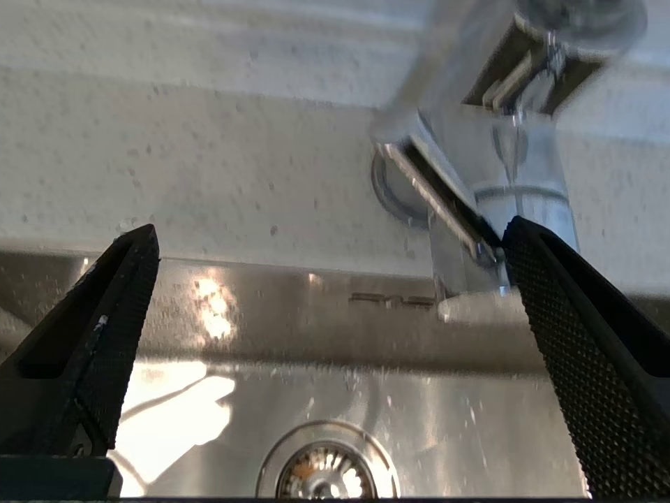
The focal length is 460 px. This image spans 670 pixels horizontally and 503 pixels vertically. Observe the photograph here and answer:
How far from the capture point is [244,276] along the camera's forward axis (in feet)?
0.787

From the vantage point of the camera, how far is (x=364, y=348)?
382 mm

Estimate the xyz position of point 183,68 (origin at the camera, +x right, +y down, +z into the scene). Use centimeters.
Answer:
(-8.0, -9.6, 23.3)

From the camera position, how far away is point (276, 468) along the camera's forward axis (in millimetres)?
392

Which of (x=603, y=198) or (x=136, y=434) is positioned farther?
(x=136, y=434)

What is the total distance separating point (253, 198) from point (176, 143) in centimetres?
5.0

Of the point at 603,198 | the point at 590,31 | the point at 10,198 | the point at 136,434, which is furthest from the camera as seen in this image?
the point at 136,434

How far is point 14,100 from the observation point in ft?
0.721

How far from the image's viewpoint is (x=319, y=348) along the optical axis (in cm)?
38.0

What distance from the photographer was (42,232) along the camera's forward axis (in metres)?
0.206

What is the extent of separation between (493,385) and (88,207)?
0.404 metres

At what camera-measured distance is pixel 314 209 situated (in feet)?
0.795

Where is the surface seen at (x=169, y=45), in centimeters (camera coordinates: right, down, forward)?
(-8.3, -10.3, 22.1)

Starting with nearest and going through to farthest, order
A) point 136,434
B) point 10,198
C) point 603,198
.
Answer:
1. point 10,198
2. point 603,198
3. point 136,434

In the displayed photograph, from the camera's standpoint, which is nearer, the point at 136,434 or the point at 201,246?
the point at 201,246

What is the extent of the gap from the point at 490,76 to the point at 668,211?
201mm

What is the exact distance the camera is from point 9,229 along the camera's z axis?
20.2 centimetres

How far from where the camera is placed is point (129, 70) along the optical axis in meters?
0.231

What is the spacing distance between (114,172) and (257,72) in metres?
0.091

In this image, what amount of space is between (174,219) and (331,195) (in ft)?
0.274

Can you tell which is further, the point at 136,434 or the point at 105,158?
the point at 136,434

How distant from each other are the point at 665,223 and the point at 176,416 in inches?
15.33

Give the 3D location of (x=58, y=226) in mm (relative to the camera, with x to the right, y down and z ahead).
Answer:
(-134, -12, 208)
